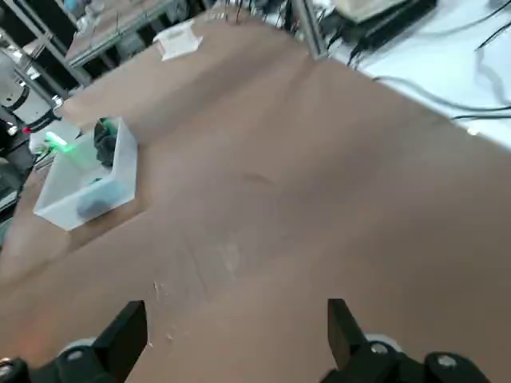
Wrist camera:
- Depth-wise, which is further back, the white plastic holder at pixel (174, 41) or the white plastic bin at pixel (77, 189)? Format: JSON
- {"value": "white plastic holder"}
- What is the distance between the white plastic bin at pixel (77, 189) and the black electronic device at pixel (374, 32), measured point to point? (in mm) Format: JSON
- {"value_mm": 971}
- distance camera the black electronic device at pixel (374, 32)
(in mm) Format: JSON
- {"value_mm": 789}
